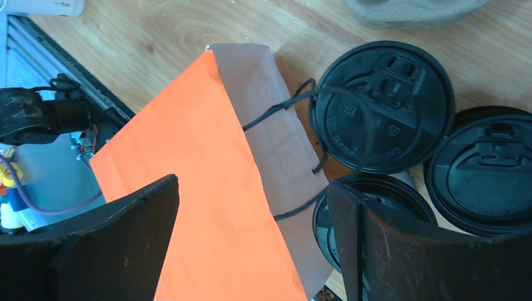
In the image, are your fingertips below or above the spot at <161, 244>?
Above.

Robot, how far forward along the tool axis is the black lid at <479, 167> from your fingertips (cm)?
3.5 cm.

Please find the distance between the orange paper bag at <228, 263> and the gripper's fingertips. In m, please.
0.113 m.

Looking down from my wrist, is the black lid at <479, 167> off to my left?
No.

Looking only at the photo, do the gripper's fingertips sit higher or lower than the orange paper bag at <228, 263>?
Higher.

